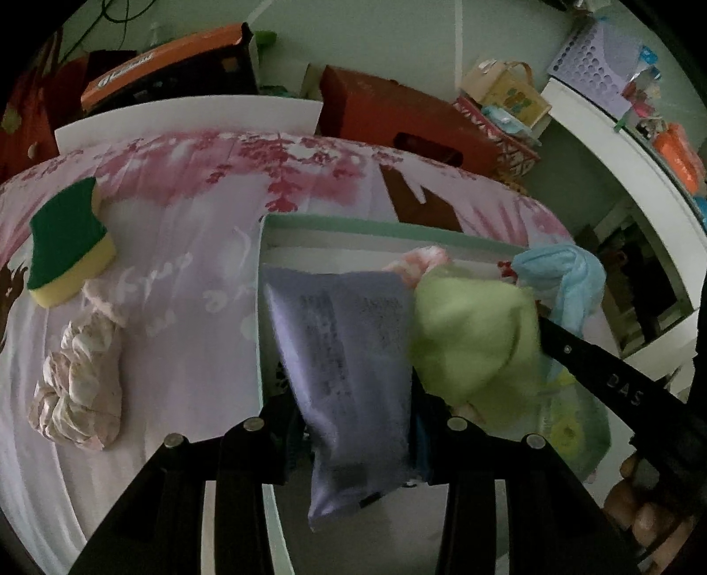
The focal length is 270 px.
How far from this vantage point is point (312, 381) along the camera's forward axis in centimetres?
8.2

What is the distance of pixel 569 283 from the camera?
13.1cm

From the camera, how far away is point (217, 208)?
0.182m

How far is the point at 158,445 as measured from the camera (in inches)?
3.83

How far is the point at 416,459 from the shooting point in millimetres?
81

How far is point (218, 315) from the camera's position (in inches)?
5.69

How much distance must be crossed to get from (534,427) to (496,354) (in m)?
0.123

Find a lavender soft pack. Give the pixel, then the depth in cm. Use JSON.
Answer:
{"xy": [349, 354], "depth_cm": 8.9}

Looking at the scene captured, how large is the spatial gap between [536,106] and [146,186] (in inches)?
31.95

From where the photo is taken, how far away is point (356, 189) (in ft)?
0.798

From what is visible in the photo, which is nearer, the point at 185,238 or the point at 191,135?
the point at 185,238

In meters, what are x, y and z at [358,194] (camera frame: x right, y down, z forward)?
(0.006, -0.102, 0.240)

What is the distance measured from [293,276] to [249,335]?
0.224 feet

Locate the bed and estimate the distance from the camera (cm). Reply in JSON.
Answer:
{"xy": [199, 274], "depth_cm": 15.2}

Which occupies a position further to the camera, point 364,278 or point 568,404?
point 568,404

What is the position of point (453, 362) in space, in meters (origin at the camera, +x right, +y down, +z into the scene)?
(0.044, 0.025, 0.111)

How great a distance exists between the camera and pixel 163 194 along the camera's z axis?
17.3cm

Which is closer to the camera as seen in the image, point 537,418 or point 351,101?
point 537,418

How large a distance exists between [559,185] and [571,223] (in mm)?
409
